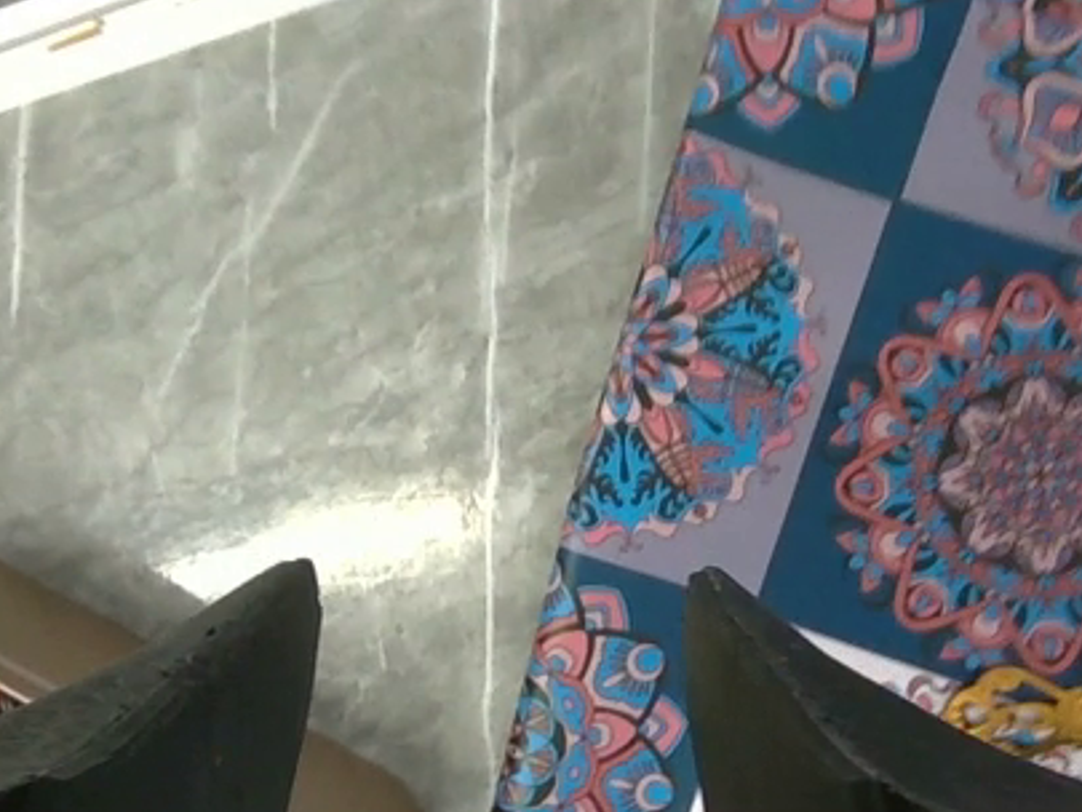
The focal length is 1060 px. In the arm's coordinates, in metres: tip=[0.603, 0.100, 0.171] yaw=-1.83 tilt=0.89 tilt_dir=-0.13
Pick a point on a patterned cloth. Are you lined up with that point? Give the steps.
Patterned cloth: pixel (987, 372)
Where the gripper would land if lowered vertically: (599, 531)
Gap right in the image ≈ 0.102 m
Gap up in the image ≈ 0.043 m
Image right, in the arm's axes = (cos(yaw), sin(yaw)) = (cos(-1.83), sin(-1.83)) = (-0.256, -0.967)
Image up, in the arm's axes = (-sin(yaw), cos(yaw)) = (0.967, -0.256)
Move = gap right × image right + gap up × image up = 0.102 × (-0.256, -0.967) + 0.043 × (0.967, -0.256) = (0.015, -0.110) m
New position = tip + move = (0.603, 0.100) + (0.015, -0.110) = (0.618, -0.010) m
Distance to move = √(0.015² + (-0.110)²) = 0.111 m
Lined up (within 0.02 m)? 0.111 ≥ 0.02, so no
